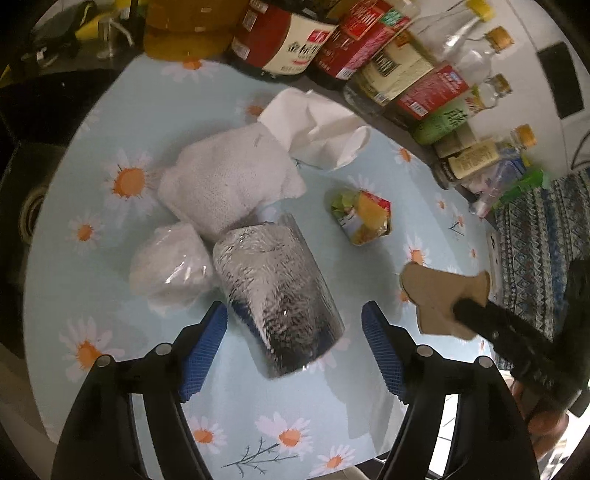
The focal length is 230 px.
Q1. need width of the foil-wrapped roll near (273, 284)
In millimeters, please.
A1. Approx. 51 mm

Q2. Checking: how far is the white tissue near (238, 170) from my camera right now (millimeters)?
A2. Approx. 124 mm

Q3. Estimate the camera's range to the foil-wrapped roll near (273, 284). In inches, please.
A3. Approx. 4.4 in

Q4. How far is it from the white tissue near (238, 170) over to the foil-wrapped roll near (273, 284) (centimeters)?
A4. Approx. 6.8 cm

